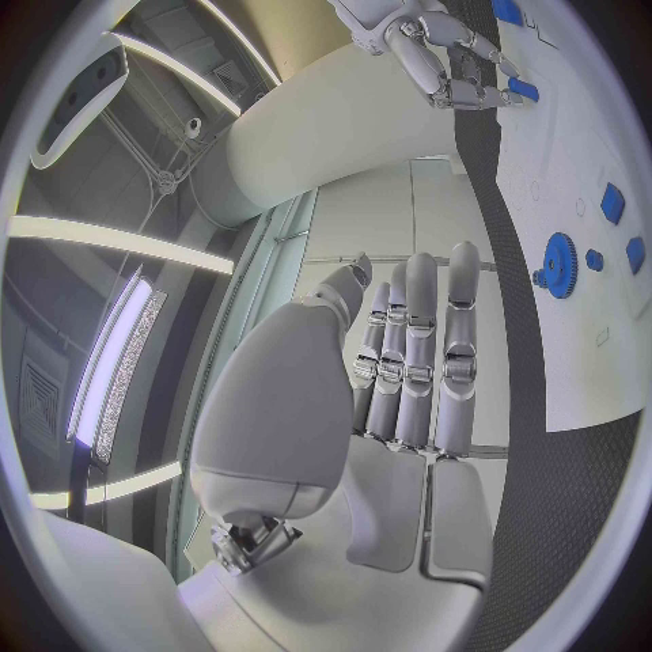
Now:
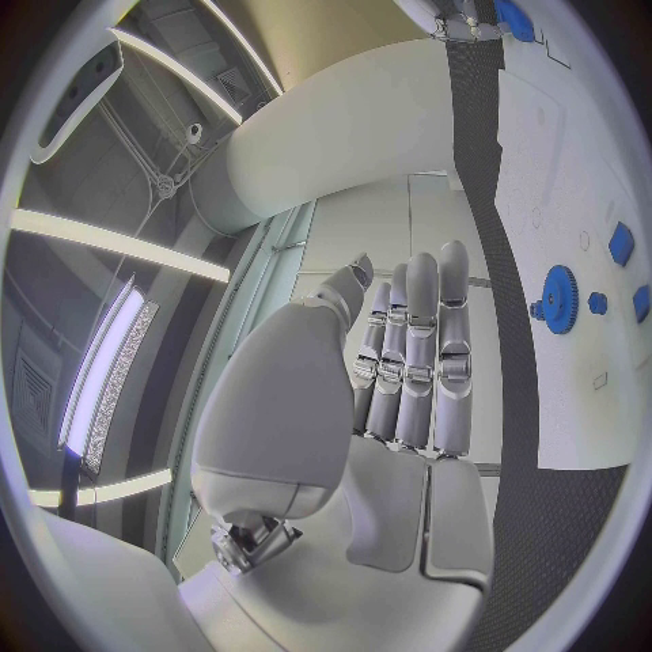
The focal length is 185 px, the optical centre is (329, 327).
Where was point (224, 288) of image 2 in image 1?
[228, 280]
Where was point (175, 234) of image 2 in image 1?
[178, 229]
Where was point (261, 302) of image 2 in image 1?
[265, 292]
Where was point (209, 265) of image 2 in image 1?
[213, 258]
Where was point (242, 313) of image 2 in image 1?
[247, 304]
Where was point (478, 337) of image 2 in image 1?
[483, 320]
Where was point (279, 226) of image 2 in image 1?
[281, 216]
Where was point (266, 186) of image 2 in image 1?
[268, 177]
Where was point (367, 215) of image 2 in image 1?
[369, 201]
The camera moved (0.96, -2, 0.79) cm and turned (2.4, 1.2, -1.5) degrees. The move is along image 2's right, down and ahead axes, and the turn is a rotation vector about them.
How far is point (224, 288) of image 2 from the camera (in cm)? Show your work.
Same point in image 1: (228, 280)
Lens distortion: too large to triangulate
Estimated depth ≈ 147.3 cm
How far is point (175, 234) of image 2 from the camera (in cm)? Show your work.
Same point in image 1: (178, 229)
Lens distortion: too large to triangulate
Estimated depth ≈ 154.3 cm
